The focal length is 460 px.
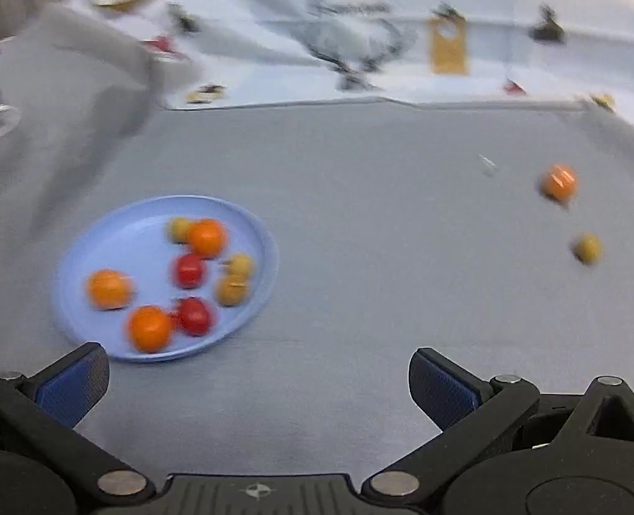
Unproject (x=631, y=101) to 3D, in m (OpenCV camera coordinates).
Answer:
(0.536, -0.249, 0.611)

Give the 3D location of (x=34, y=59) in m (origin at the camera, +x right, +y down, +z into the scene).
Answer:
(-0.331, -0.236, 0.440)

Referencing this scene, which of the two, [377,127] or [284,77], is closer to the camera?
[377,127]

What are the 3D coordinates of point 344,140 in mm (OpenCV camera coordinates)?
(36, -147, 571)

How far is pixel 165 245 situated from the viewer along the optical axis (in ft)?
1.41

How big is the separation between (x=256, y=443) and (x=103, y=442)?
0.376 ft

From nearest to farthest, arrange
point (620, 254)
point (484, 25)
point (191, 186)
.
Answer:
1. point (620, 254)
2. point (191, 186)
3. point (484, 25)

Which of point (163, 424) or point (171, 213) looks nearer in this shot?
point (163, 424)

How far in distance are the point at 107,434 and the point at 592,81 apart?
0.82m

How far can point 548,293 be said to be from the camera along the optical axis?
1.268 feet

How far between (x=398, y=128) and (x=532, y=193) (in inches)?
7.77

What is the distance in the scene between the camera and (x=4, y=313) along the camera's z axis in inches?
13.32

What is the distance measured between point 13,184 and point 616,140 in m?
0.74

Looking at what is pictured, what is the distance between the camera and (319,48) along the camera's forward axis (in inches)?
27.52

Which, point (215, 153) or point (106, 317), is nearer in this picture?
point (106, 317)

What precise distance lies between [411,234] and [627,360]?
0.24 meters

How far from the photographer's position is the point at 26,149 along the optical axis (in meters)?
0.40

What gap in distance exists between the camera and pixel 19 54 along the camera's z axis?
0.43 metres

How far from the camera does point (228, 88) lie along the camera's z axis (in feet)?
2.29

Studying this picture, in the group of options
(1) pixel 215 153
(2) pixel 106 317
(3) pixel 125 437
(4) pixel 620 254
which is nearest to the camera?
(3) pixel 125 437

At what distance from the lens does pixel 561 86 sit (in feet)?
2.09

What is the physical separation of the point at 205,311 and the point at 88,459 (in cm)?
29.8

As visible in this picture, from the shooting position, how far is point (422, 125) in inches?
23.17
